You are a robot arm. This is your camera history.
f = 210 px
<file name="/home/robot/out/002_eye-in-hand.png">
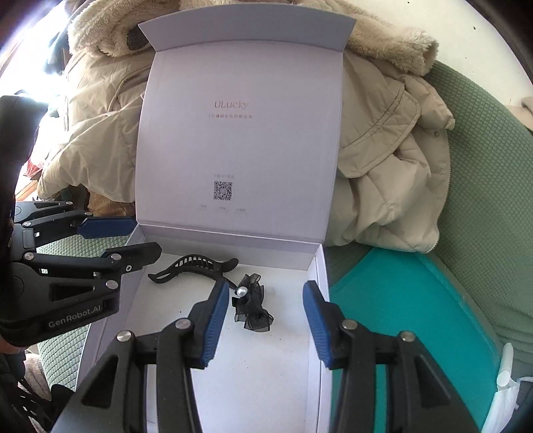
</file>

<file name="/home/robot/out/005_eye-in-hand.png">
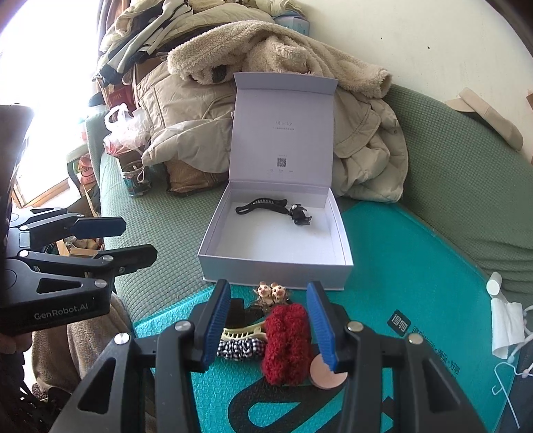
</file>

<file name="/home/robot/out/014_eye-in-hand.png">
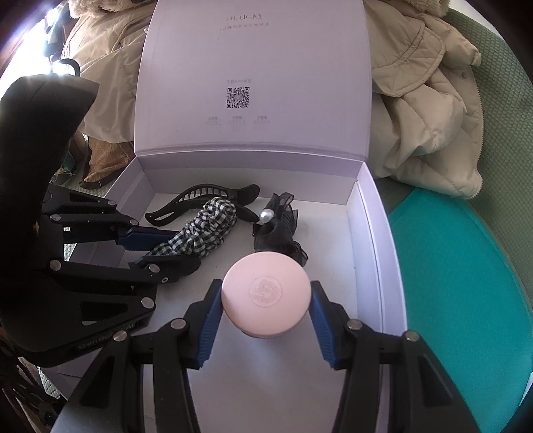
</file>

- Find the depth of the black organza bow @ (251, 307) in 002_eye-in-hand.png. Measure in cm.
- 18.8 centimeters.
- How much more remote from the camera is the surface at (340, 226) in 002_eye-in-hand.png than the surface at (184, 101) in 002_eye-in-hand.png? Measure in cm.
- 6.7 centimeters.
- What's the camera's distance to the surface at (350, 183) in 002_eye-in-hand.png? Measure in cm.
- 24.1 centimeters.
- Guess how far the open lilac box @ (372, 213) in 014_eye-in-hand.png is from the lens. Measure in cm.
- 13.3 centimeters.
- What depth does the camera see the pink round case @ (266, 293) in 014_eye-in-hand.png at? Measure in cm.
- 10.6 centimeters.
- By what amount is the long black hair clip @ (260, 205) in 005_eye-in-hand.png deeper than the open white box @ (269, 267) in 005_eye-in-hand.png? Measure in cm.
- 17.4 centimeters.
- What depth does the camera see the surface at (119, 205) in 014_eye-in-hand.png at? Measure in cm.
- 15.8 centimeters.
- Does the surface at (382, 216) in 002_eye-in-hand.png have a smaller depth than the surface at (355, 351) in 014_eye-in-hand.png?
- No.
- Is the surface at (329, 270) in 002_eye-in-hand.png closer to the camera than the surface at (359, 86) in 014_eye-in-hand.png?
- No.
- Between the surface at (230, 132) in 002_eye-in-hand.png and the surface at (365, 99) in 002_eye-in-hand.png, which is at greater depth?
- The surface at (365, 99) in 002_eye-in-hand.png.
